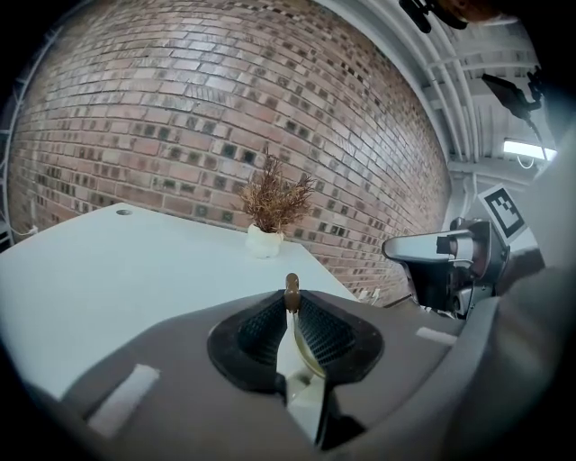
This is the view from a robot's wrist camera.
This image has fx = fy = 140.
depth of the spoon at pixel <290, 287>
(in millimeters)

104 millimeters

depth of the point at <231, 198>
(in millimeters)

484 millimeters

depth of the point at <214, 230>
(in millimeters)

453 millimeters

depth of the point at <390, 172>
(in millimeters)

755 millimeters

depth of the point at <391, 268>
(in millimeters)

1163 millimeters

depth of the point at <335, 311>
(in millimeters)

71 millimeters

